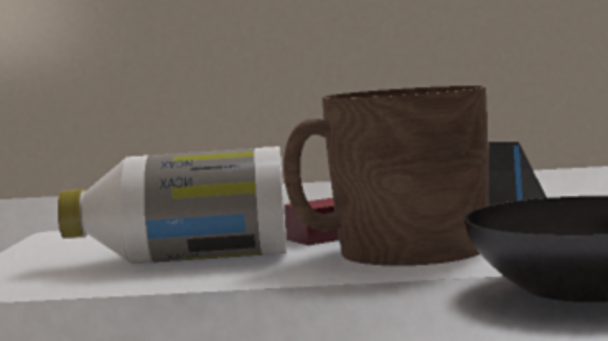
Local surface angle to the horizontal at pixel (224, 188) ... 66°
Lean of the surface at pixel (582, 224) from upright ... 33°
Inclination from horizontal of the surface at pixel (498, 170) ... 90°
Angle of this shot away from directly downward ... 83°
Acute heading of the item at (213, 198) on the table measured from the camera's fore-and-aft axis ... 89°
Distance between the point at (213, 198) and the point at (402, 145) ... 12 centimetres
